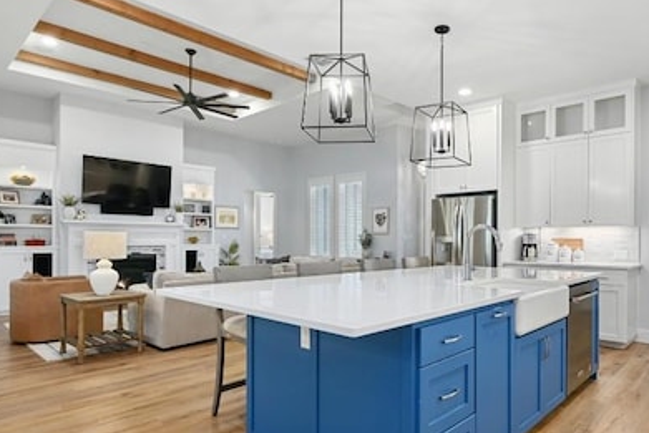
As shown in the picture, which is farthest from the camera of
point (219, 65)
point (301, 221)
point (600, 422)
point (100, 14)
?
point (301, 221)

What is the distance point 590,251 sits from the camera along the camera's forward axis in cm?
509

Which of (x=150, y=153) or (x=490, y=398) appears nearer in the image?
(x=490, y=398)

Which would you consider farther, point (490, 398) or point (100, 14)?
point (100, 14)

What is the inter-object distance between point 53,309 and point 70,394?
6.39 ft

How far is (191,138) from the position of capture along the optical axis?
30.1 feet

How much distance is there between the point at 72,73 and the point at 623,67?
22.7 ft

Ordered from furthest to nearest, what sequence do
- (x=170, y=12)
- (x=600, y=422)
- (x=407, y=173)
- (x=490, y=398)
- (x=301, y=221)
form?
1. (x=301, y=221)
2. (x=407, y=173)
3. (x=170, y=12)
4. (x=600, y=422)
5. (x=490, y=398)

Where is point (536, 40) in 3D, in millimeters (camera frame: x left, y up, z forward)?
(-1891, 1549, 3900)

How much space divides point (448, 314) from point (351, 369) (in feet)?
1.50

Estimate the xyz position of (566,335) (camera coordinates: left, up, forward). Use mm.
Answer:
(-1615, -794, 2786)

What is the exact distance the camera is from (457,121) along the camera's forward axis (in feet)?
19.3

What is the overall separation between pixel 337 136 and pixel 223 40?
3683 millimetres

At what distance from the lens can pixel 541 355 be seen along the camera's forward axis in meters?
2.48

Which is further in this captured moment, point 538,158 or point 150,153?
point 150,153

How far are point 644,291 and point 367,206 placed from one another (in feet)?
15.4

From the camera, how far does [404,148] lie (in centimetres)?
778

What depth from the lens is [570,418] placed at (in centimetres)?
261

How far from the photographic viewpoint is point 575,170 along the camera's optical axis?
5.00 m

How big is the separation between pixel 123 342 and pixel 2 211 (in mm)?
3623

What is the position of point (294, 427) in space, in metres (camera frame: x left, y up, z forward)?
(0.13, -0.99, 2.12)

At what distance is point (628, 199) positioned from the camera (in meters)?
4.53

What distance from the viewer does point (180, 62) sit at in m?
6.29
